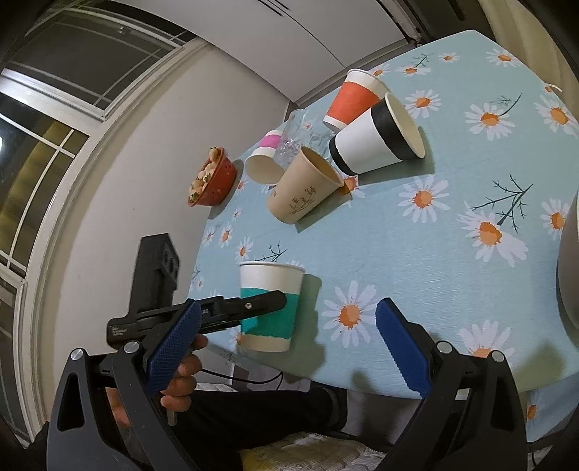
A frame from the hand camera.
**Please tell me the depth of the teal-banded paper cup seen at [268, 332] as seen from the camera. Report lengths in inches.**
8.2 inches

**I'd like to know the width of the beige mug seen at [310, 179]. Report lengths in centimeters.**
5.5 centimeters

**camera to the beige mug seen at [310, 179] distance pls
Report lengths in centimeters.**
24.1 centimeters

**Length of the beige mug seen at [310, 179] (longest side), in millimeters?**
100 millimeters

